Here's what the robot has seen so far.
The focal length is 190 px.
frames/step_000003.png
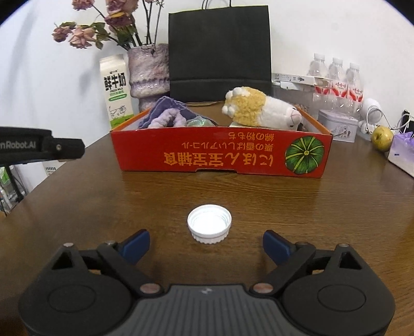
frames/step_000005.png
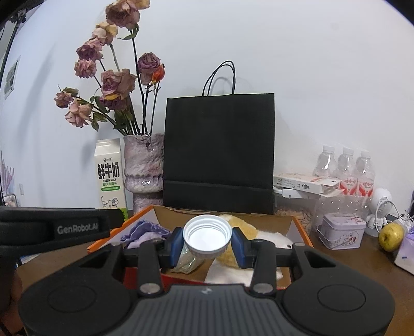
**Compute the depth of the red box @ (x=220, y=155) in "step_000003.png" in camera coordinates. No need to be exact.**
Approx. 0.26 m.

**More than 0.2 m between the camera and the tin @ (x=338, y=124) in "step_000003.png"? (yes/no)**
Yes.

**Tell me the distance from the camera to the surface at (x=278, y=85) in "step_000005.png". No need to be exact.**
Approx. 0.44 m.

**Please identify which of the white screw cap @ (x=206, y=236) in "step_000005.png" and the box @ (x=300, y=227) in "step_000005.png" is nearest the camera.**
The white screw cap.

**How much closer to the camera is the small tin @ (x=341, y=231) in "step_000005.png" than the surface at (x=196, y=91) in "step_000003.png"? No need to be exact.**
0.10 m.

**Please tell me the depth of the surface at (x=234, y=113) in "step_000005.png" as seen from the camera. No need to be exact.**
Approx. 0.38 m.

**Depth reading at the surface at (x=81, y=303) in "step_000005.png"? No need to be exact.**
Approx. 0.04 m.

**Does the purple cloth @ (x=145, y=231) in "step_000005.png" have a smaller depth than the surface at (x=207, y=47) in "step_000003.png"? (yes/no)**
Yes.

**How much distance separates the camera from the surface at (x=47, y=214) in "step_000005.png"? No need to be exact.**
Approx. 0.06 m.

